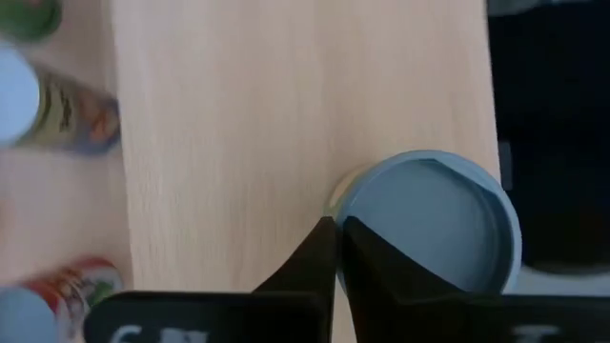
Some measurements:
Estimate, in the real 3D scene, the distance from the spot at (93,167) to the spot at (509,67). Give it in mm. It comes to 535mm.
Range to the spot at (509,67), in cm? The depth is 43.7cm.
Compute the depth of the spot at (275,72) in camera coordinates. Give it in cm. 16.1cm or so.
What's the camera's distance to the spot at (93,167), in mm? 294mm from the camera.
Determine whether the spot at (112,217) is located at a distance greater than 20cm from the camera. Yes
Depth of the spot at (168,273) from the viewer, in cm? It's 15.6cm away.
